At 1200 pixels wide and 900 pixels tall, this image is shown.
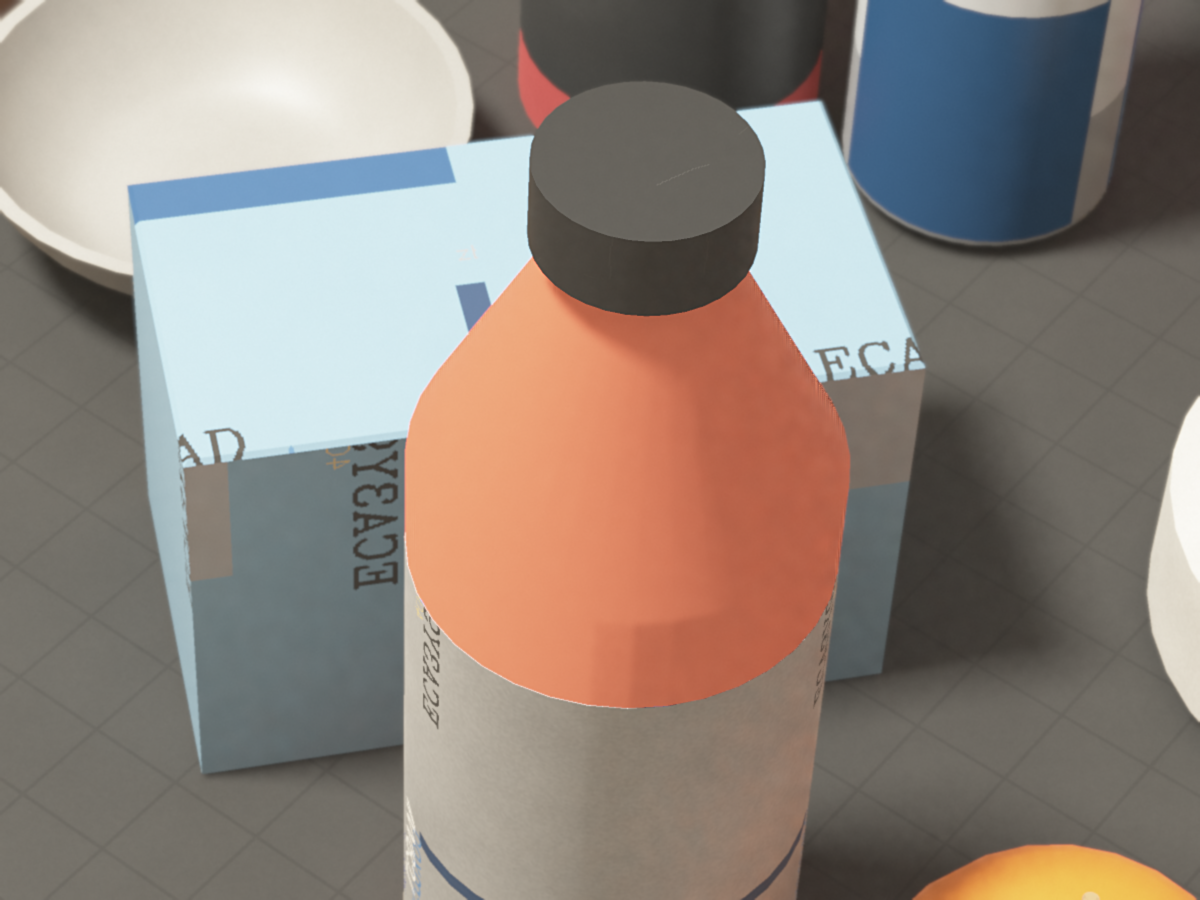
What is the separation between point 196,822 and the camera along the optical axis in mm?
623

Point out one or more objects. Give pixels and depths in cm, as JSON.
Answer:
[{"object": "bottle", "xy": [621, 538], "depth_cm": 48.9}]

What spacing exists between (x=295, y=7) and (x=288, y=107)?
0.065 feet

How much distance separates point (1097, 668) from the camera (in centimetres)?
65.3

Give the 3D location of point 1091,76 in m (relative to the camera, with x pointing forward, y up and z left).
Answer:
(0.695, 0.069, -0.091)

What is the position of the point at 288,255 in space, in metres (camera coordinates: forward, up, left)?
(0.605, 0.031, 0.050)

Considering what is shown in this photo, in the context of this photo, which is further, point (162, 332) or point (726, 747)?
point (162, 332)

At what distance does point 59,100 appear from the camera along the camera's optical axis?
726 mm

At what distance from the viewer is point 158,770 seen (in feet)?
2.067

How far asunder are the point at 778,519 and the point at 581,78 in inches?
9.50

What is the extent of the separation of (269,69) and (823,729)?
188 millimetres

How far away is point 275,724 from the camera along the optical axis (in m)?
0.623

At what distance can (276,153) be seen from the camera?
0.730 meters

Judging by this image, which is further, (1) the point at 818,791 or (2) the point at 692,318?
(1) the point at 818,791

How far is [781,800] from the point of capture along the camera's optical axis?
54.0cm

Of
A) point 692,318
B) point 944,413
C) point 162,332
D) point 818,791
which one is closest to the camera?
point 692,318

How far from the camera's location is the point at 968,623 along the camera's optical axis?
65.9 centimetres
